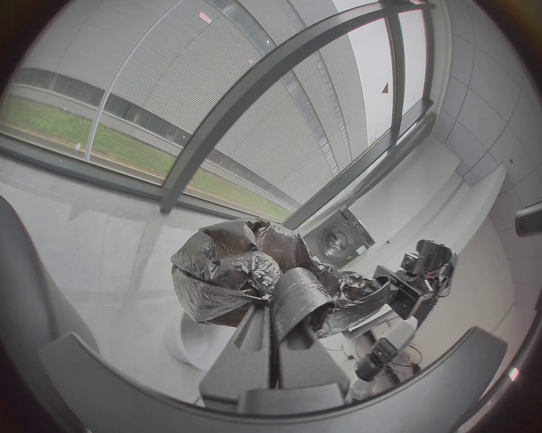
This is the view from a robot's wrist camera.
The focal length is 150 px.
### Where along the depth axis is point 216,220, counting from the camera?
approximately 100 cm

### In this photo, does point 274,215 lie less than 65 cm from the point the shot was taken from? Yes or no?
no

